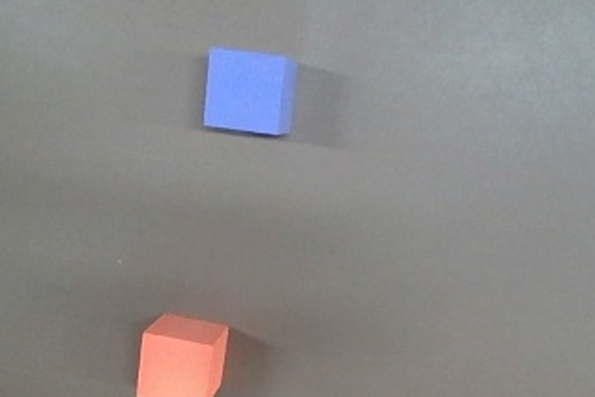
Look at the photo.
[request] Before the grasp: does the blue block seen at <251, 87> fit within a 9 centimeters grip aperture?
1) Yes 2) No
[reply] 1)
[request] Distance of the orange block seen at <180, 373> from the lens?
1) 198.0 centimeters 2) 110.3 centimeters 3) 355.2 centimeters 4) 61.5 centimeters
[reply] 4)
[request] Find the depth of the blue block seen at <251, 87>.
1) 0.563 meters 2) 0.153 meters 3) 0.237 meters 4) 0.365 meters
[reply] 1)
